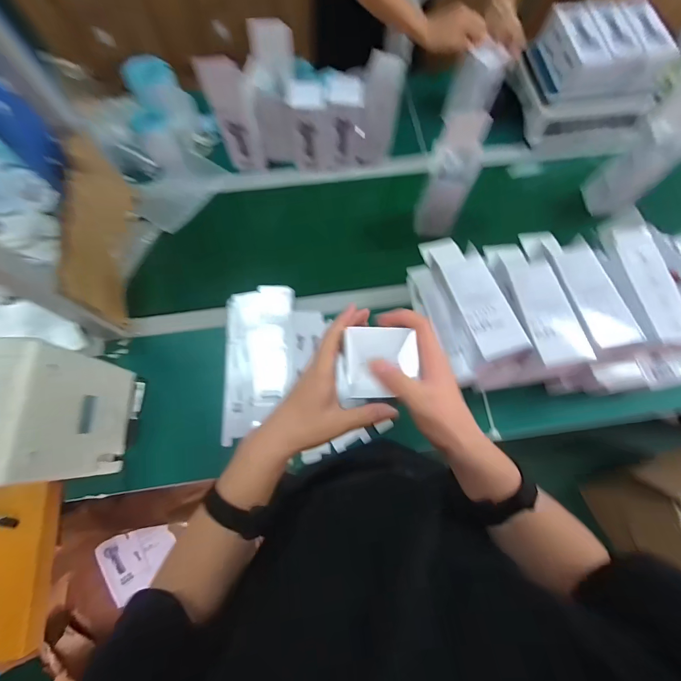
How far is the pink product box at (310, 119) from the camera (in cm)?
77.5
